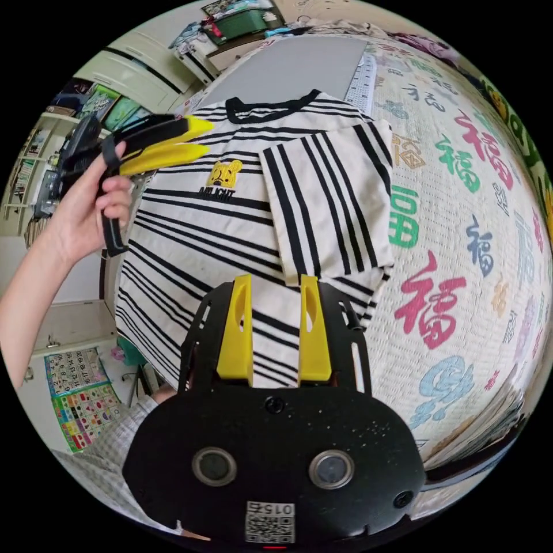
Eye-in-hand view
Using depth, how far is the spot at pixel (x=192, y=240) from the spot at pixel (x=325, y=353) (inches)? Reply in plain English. The vector from the spot at pixel (x=192, y=240) to the spot at pixel (x=325, y=353) has a length of 10.1 in.
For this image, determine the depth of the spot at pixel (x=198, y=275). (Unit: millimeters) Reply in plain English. The camera sees the spot at pixel (x=198, y=275) at a depth of 238 mm.
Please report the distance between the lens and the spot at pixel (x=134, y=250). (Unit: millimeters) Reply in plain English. The spot at pixel (x=134, y=250) has a depth from the camera of 311 mm.
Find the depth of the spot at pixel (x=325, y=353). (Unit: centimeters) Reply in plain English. The spot at pixel (x=325, y=353) appears at a camera distance of 6.5 cm.
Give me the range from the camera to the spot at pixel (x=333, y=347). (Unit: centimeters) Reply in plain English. Looking through the camera, the spot at pixel (x=333, y=347) is about 6.8 cm away.
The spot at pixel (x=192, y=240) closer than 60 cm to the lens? yes
